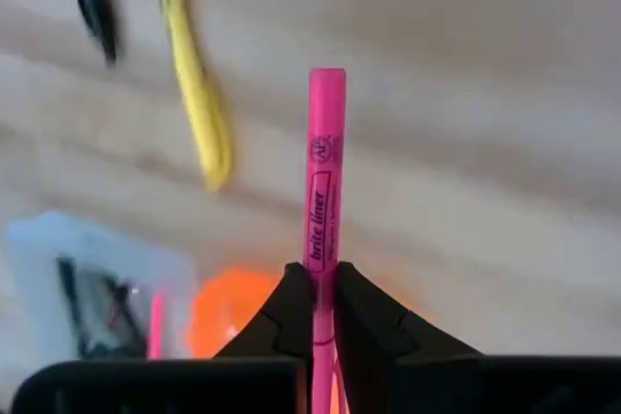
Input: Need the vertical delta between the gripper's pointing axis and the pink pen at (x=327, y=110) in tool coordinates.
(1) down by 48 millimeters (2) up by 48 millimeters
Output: (2)
